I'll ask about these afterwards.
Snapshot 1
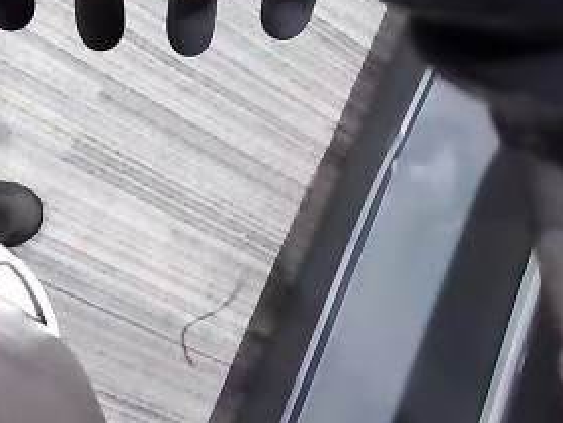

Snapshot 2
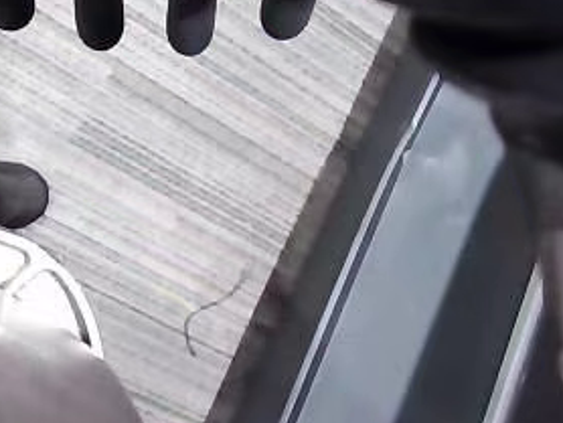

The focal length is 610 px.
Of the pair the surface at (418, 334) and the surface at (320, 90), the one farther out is the surface at (320, 90).
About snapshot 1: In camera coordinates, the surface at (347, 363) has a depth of 56.3 centimeters.
